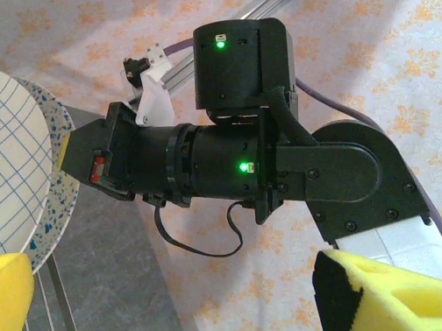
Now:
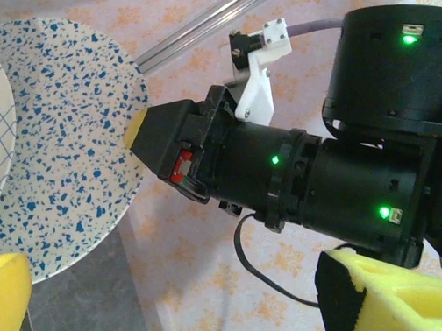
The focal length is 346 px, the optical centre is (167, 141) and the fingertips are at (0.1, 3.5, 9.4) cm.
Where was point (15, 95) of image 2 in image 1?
[48, 126]
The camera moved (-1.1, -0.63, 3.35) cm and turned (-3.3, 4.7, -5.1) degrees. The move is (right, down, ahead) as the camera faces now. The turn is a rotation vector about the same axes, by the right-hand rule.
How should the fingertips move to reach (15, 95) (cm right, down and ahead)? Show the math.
Same point in image 1: (48, 126)
Lens distortion: small
Without the rotation = (48, 126) rotated by (3.3, -4.7, 5.1) degrees = (17, 93)
Shift in x = 17 − 15 = 2 px, too small to triangulate
Estimated depth ≈ 29.1 cm
Right of the camera = (x − centre x) × depth ÷ focal length = (15 − 167) × 29.1 ÷ 346 = -12.8 cm
Down from the camera = (y − centre y) × depth ÷ focal length = (95 − 141) × 29.1 ÷ 346 = -3.9 cm
From the fingertips = (right, down, depth) − fingertips = (-12.8, -3.9, 29.1) − (0.1, 3.5, 9.4) = (-12.9, -7.4, 19.7) cm
Between the fingers? no
